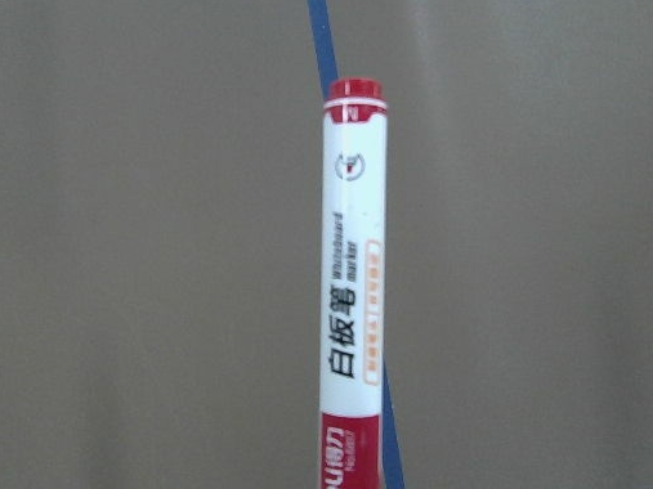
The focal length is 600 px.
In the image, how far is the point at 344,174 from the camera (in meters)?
0.116

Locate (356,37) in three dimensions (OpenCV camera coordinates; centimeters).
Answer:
(1.6, -11.0, 31.9)

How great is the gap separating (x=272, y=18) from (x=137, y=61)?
0.076m

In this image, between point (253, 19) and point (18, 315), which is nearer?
point (18, 315)

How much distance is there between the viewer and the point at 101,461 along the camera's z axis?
303mm

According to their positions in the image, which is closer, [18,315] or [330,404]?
[330,404]

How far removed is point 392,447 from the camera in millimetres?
306

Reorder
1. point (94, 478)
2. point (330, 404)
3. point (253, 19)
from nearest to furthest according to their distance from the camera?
point (330, 404), point (94, 478), point (253, 19)

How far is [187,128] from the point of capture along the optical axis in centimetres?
31.7

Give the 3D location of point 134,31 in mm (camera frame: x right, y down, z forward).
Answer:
(-103, -114, 317)

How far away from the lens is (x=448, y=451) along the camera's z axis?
30.8 cm

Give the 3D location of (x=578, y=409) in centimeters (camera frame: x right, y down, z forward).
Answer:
(13.2, 8.7, 31.8)

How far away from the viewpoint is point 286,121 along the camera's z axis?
1.057ft

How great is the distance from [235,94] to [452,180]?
125 mm

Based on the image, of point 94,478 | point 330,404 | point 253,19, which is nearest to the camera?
point 330,404

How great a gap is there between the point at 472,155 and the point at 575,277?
0.085 metres

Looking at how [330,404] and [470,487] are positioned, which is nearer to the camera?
[330,404]

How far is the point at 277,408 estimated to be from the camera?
313 mm

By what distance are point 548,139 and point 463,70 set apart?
59 millimetres

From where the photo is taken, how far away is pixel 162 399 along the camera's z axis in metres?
0.308

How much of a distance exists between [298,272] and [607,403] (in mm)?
177

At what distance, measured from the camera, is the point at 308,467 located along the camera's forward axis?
313 mm

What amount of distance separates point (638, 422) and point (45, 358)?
1.022ft
